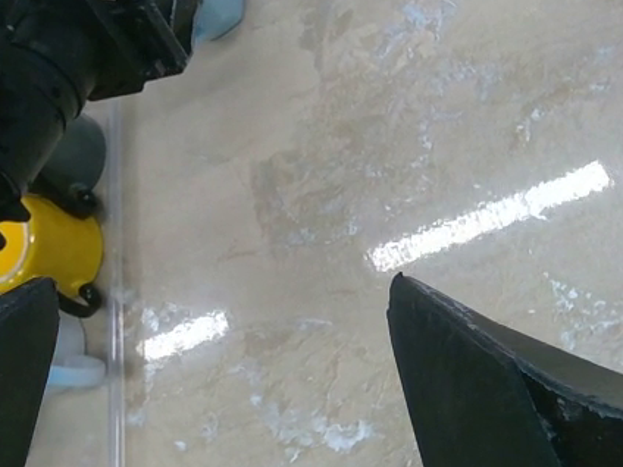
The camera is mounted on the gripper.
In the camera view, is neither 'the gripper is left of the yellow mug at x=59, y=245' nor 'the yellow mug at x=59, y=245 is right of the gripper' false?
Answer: no
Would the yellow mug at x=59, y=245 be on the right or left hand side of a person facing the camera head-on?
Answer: right
